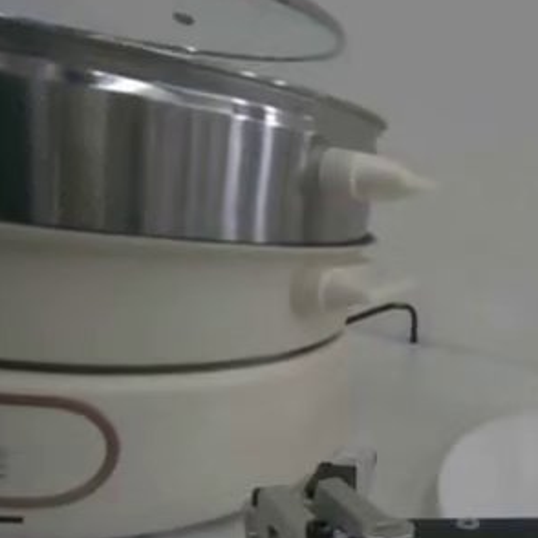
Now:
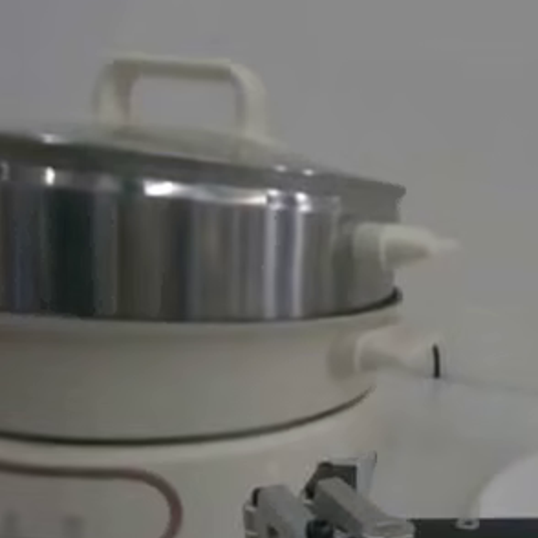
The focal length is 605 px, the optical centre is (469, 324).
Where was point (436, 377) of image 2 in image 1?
[412, 343]
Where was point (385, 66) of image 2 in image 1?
[373, 15]
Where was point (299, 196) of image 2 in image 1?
[268, 109]
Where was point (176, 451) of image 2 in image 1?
[119, 381]
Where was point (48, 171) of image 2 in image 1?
out of view
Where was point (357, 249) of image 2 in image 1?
[326, 174]
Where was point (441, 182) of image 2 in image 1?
[426, 140]
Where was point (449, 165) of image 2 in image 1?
[434, 123]
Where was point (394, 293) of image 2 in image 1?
[367, 236]
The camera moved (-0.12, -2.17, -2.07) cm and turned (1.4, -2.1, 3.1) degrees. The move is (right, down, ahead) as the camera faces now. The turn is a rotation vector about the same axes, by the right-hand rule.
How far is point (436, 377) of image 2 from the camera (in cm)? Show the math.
Same point in image 1: (412, 343)
Lens distortion: small
Corrected for the turn = (412, 343) rotated by (-1.4, 2.1, -3.1) degrees = (436, 360)
Shift in y = 360 - 377 = -17 px
Pixels from centre = 360 - 324 = 36 px
Depth = (focal length * move down - pixels from centre * move ahead) / shift = (605 * (-2.17) - 36 * (-2.07)) / (-17) = (-1312.85 - (-74.52)) / (-17) = -1238.33 / (-17) = 72.8 cm
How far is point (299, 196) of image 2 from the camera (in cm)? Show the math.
Same point in image 1: (268, 109)
Lens distortion: small
Corrected for the turn = (268, 109) rotated by (-1.4, 2.1, -3.1) degrees = (283, 138)
Shift in y = 138 - 196 = -58 px
Pixels from centre = 138 - 324 = -186 px
Depth = (focal length * move down - pixels from centre * move ahead) / shift = (605 * (-2.17) - (-186) * (-2.07)) / (-58) = (-1312.85 - 385.02) / (-58) = -1697.87 / (-58) = 29.3 cm
